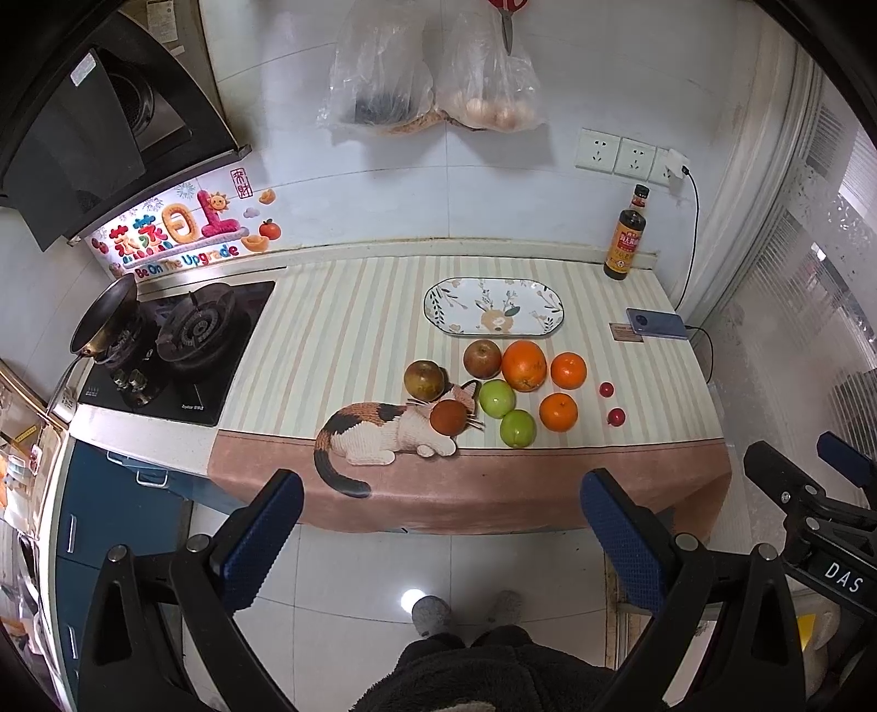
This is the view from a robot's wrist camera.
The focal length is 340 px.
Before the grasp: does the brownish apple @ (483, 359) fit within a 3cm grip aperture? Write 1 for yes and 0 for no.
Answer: 0
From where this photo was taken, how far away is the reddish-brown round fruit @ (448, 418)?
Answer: 50.5cm
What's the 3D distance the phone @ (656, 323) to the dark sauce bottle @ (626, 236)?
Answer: 20.8cm
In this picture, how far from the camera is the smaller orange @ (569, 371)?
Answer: 53.9cm
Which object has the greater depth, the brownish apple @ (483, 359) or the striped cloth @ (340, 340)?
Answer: the striped cloth
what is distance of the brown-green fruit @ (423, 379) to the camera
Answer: 52.7cm
